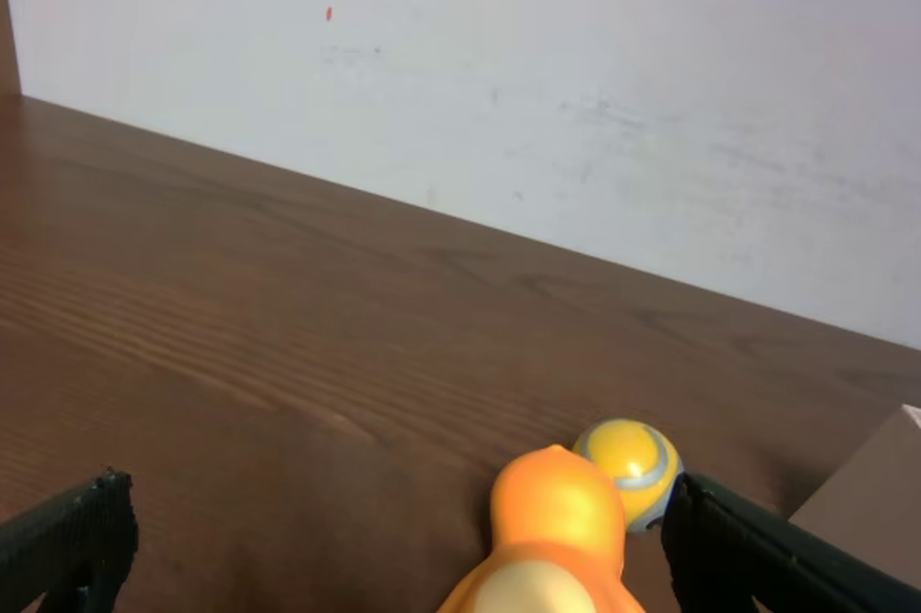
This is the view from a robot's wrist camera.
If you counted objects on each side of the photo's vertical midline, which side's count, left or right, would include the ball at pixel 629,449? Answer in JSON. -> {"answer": "right"}
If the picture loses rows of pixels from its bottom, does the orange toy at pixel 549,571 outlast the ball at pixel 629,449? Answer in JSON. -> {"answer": "no"}
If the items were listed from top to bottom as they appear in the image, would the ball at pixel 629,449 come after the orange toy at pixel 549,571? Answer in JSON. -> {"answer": "no"}
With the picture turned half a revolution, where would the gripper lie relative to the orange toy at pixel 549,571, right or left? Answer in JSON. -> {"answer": "right"}
